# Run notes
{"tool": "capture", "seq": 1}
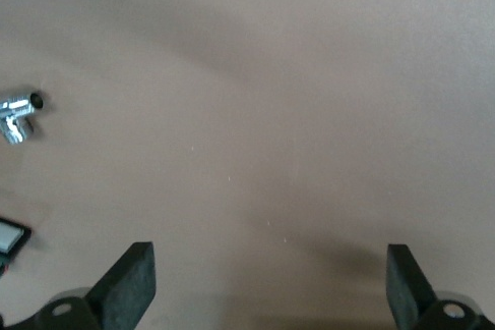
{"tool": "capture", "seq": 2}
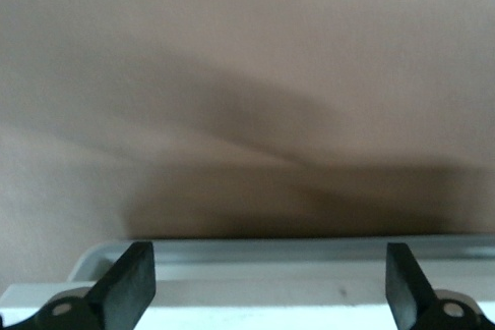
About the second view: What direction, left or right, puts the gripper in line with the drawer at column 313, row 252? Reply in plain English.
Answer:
Right, that's it.
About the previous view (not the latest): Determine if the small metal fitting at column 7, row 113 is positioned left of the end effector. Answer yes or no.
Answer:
Yes.
